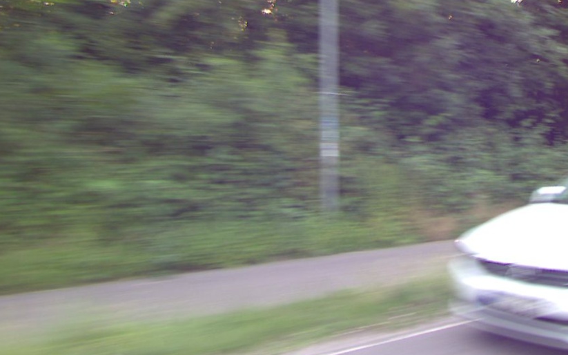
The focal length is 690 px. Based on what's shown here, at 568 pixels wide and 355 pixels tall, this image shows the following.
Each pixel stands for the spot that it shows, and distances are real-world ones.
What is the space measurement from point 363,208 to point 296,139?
5.03ft

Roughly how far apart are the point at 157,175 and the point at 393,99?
5.46 meters

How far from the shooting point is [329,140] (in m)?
11.5

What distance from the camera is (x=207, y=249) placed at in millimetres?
9041

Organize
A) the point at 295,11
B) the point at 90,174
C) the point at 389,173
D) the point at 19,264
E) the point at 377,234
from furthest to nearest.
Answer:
the point at 295,11 → the point at 389,173 → the point at 377,234 → the point at 90,174 → the point at 19,264

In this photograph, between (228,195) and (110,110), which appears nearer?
(228,195)

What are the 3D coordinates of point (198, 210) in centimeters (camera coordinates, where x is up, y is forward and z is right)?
(-44, 999, -116)

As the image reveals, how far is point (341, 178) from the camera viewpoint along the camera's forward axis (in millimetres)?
11466

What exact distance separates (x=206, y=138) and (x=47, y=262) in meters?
2.71

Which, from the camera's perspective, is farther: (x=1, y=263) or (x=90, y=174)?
(x=90, y=174)

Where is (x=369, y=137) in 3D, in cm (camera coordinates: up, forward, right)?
(68, 1220, 155)

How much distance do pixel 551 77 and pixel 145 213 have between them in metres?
12.1

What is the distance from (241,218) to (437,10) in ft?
17.0

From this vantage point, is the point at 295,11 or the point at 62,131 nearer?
the point at 62,131

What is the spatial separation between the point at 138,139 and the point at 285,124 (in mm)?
2321

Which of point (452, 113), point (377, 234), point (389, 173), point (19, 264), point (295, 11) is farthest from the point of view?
point (295, 11)

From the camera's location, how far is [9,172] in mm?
9595

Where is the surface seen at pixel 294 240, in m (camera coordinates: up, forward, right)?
(-0.87, 10.07, 0.18)

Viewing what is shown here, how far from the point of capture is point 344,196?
1103cm

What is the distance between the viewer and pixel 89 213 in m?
9.16

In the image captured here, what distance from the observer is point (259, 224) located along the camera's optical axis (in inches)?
391

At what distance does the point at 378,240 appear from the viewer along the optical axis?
10477 mm

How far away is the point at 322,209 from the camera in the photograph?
10636mm
